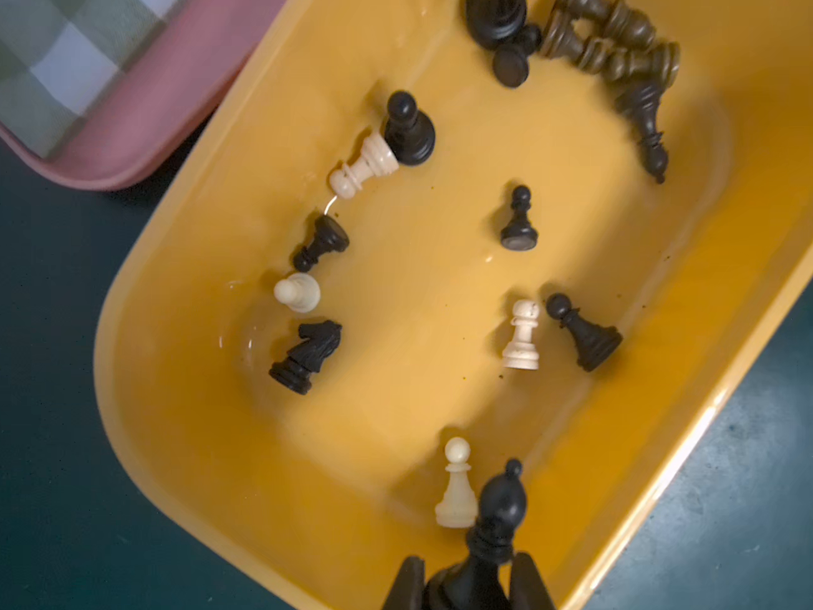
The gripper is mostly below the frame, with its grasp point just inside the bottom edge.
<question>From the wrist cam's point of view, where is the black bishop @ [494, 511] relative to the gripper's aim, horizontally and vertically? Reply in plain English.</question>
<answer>Needs 0.006 metres to the right and 0.023 metres up to point at the black bishop @ [494, 511].</answer>
